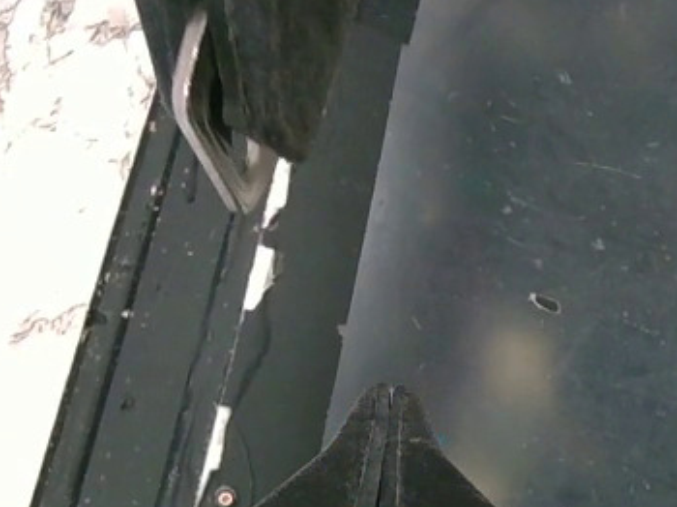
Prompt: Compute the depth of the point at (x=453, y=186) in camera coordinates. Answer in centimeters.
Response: 51.3 cm.

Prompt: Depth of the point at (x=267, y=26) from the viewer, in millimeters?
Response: 76 mm.

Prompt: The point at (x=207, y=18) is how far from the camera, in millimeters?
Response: 78 mm.

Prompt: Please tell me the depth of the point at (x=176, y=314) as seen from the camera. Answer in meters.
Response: 0.444 m.

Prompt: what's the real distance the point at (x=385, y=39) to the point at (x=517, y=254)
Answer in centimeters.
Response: 17.0 cm.

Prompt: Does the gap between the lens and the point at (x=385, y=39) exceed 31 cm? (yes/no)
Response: Yes.

